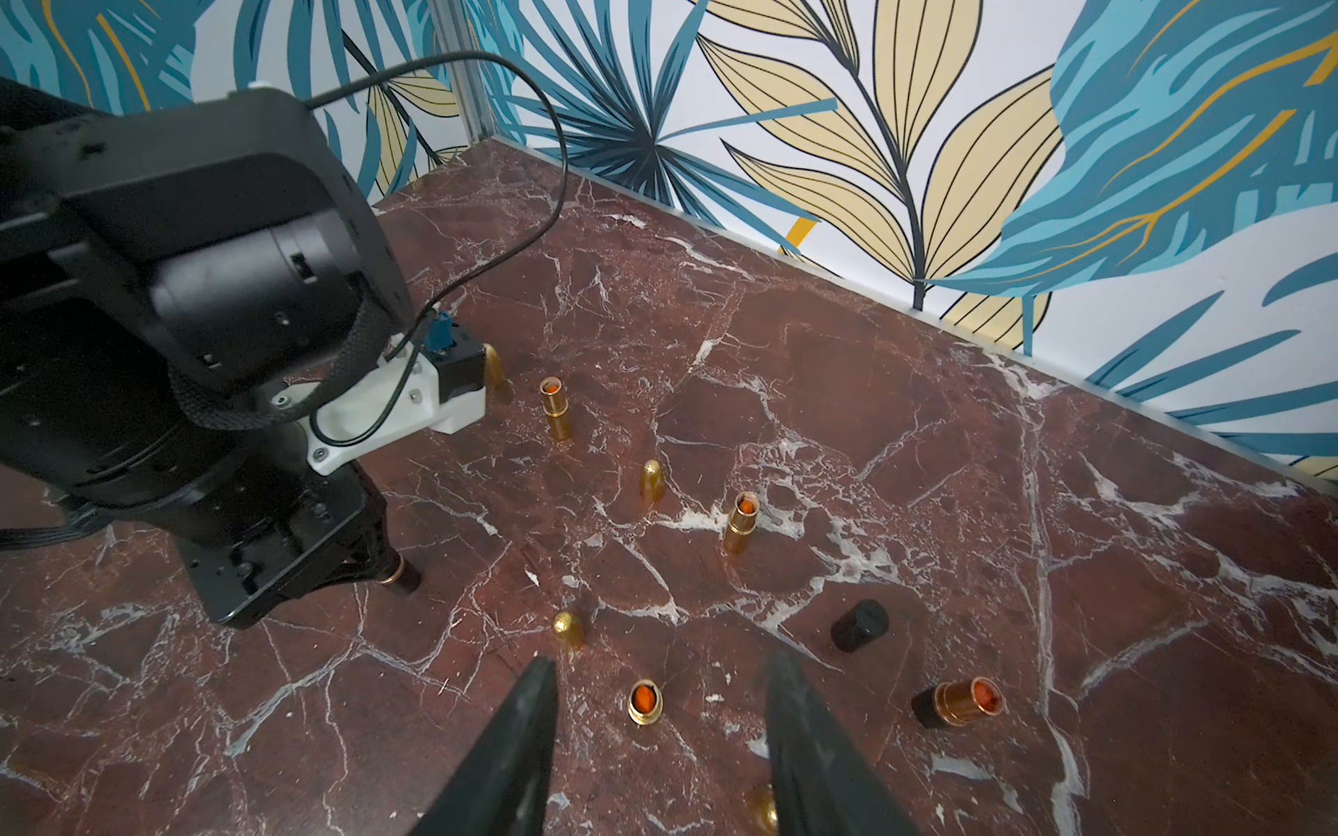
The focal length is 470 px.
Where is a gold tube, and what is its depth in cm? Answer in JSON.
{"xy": [550, 387], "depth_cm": 36.6}
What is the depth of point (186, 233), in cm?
12.2
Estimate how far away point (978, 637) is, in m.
0.318
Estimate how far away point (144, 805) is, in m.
0.266
